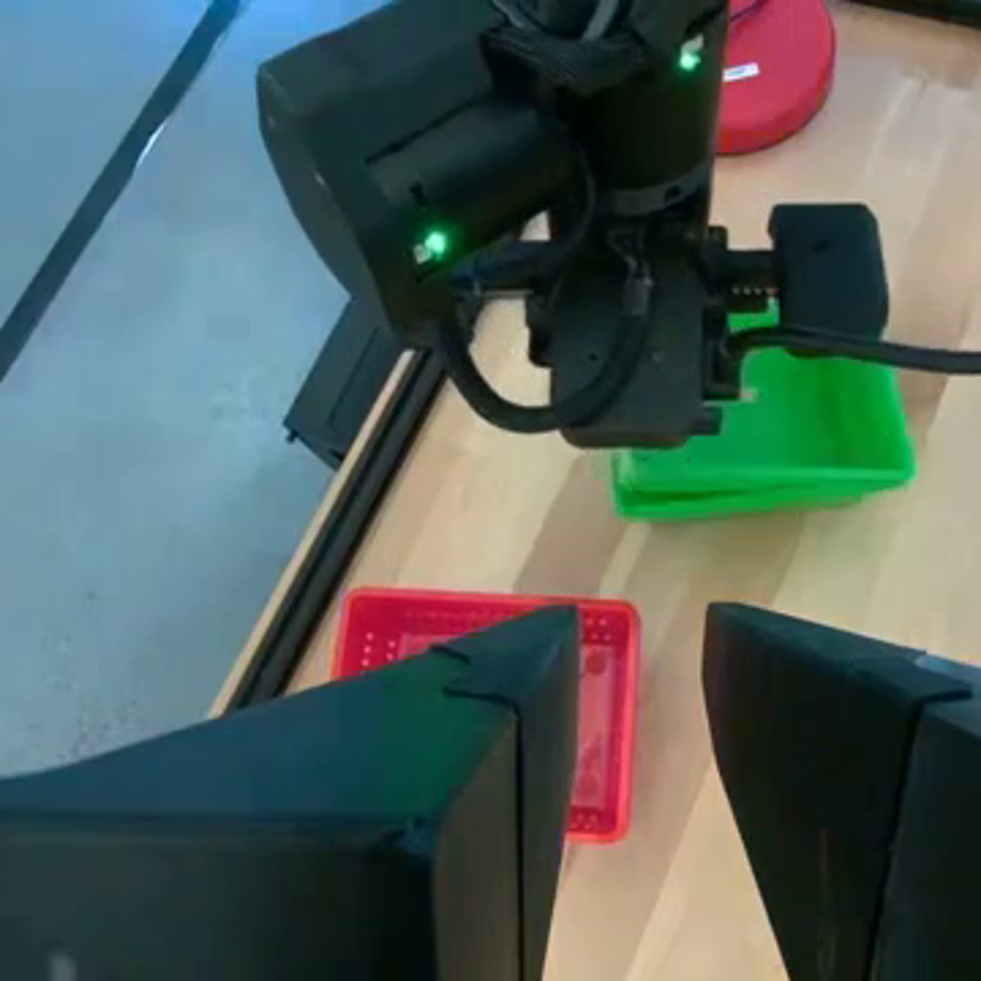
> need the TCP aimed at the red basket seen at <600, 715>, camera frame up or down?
down
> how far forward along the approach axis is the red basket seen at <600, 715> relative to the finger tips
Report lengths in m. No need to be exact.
around 0.32 metres
